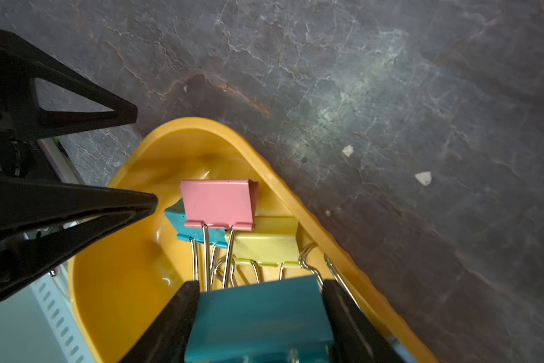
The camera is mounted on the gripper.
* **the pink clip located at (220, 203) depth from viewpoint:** 16 cm.
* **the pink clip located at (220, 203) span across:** 3 cm.
